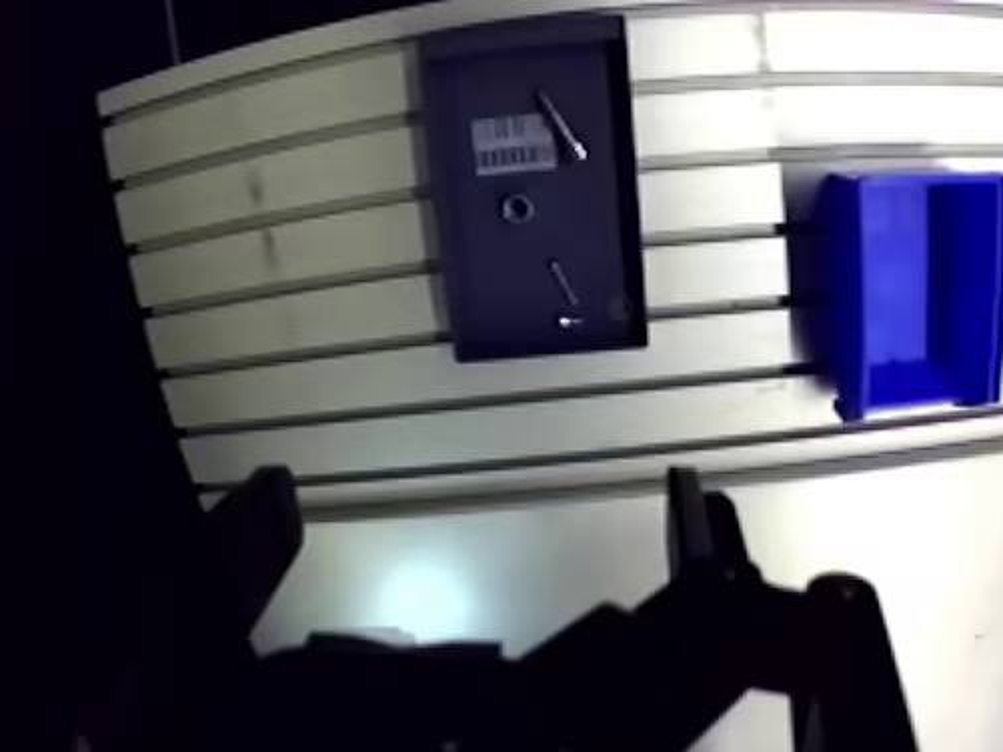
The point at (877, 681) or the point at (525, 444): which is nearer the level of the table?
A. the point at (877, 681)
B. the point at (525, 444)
B. the point at (525, 444)
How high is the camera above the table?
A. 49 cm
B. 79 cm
A. 49 cm
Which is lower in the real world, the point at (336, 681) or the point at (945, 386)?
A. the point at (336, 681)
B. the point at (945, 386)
B. the point at (945, 386)
